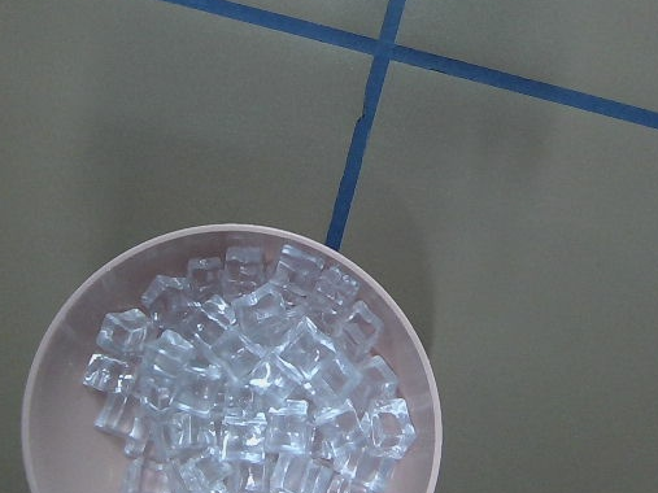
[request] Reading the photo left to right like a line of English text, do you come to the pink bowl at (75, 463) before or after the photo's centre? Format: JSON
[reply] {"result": "before"}
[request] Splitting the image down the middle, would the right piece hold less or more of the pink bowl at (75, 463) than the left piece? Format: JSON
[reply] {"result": "less"}
